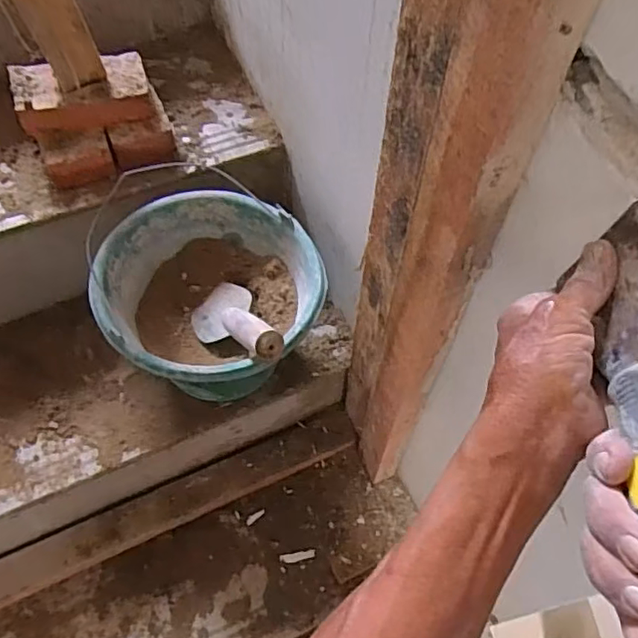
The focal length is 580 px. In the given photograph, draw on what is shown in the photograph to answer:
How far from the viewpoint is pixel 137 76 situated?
2.475ft

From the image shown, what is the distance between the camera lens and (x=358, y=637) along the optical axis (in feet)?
0.87

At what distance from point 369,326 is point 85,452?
1.331 ft

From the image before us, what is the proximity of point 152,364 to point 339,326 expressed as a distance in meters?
0.32

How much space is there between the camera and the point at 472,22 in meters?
0.34

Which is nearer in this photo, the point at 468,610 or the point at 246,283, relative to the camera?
the point at 468,610

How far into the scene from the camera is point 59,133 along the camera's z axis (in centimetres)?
73.8

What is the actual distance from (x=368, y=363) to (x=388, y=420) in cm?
7.7

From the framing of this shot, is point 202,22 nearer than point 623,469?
No

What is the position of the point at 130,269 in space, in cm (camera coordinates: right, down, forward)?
(-23.6, -6.1, 73.9)

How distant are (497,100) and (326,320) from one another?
21.69 inches

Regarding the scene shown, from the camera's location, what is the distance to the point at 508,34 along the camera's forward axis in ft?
1.04

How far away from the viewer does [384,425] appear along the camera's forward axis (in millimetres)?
742

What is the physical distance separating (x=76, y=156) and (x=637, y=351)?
68.5 cm

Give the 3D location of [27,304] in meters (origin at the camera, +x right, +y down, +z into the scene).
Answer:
(-0.407, -0.019, 0.817)

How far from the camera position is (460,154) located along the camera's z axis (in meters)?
0.39

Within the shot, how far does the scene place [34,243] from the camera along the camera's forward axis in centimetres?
76.3

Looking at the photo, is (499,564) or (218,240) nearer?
(499,564)

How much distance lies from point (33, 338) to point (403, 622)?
70.9 centimetres

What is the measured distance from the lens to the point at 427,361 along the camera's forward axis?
0.59m

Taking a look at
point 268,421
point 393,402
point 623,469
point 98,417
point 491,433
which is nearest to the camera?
point 623,469

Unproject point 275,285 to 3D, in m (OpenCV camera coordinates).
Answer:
(-0.058, -0.042, 0.778)

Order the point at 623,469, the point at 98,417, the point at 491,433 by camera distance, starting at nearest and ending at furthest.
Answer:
the point at 623,469 → the point at 491,433 → the point at 98,417
